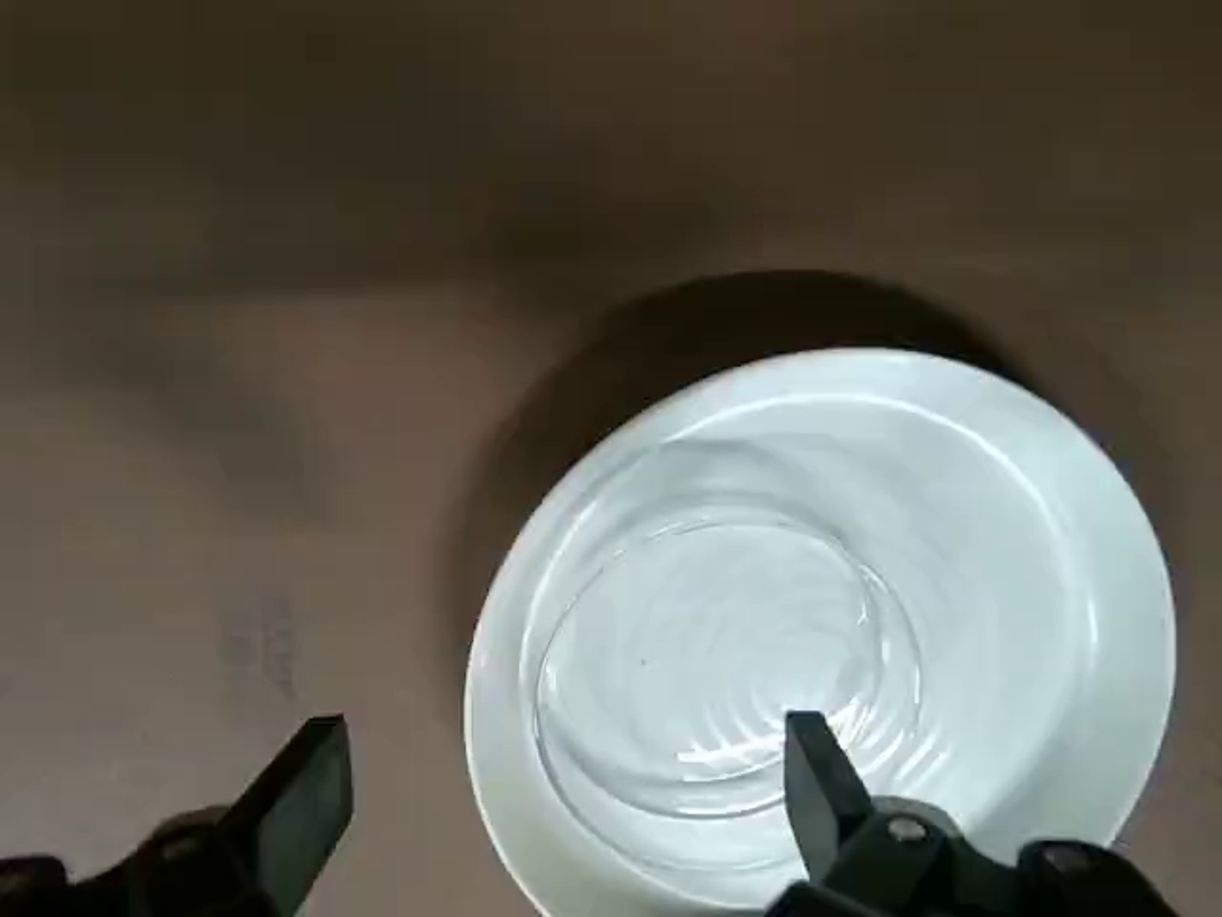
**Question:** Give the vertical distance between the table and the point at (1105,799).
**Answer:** 1.7 centimeters

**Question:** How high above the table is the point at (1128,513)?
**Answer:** 2.0 centimeters

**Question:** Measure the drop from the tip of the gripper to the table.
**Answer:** 4.5 centimeters

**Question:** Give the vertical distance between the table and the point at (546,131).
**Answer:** 0.0 centimeters

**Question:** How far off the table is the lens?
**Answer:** 18.6 centimeters

